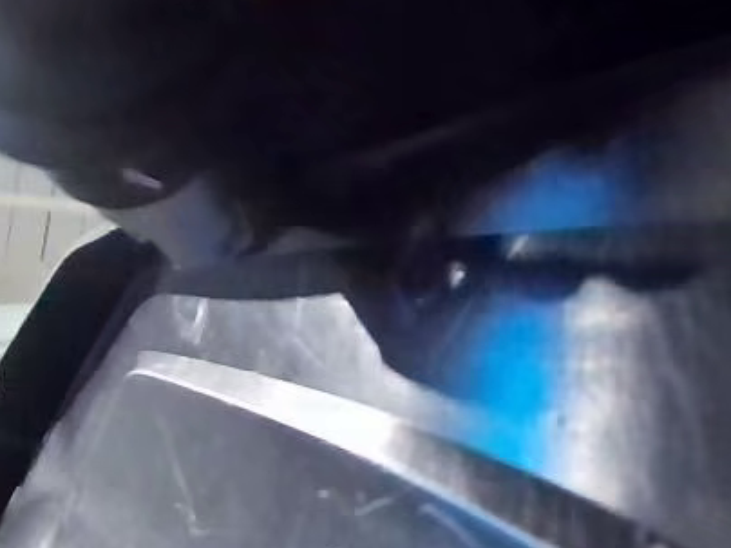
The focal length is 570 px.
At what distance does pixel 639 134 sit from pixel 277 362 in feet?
0.27

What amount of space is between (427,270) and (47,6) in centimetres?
6.8

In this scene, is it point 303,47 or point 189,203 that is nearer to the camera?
point 303,47

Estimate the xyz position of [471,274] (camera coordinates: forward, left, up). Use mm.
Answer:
(93, -17, 0)

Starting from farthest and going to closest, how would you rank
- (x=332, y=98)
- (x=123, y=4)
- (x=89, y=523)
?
(x=89, y=523) → (x=332, y=98) → (x=123, y=4)

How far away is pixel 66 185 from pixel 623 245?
0.335 feet

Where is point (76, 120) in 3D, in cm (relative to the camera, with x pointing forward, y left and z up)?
(7.9, 4.0, 2.1)

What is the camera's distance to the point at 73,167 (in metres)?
0.10

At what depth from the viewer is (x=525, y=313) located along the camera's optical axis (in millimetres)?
84

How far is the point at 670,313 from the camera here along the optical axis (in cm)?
7.5

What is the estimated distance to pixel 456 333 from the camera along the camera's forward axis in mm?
91

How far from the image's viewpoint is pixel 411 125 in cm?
9.8

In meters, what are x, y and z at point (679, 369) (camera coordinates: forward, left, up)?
(0.074, -0.040, -0.012)

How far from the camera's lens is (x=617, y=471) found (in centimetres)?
7.8

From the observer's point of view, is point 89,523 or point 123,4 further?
point 89,523

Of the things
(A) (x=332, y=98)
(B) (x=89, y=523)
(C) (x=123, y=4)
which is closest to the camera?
(C) (x=123, y=4)

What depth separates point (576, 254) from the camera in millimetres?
82

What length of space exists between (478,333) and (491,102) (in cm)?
3.7

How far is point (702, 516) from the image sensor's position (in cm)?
7.6

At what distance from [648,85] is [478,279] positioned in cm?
3.6

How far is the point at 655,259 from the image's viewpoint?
0.08 metres

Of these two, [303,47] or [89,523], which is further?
[89,523]

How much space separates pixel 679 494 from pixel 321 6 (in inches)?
3.15
